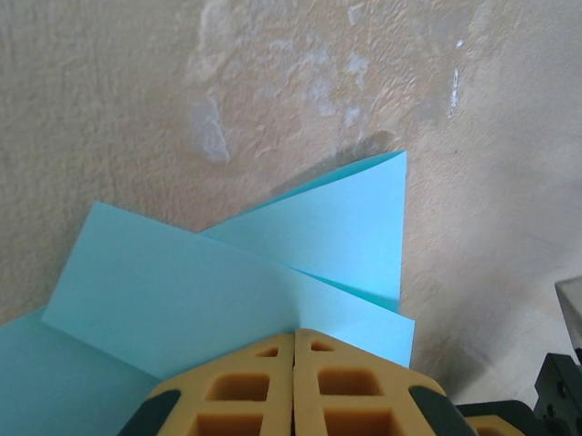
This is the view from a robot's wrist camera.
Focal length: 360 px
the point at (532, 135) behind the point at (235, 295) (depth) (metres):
0.058
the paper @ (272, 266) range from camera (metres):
0.079
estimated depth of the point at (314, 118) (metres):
0.073
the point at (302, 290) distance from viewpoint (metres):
0.085
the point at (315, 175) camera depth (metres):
0.078
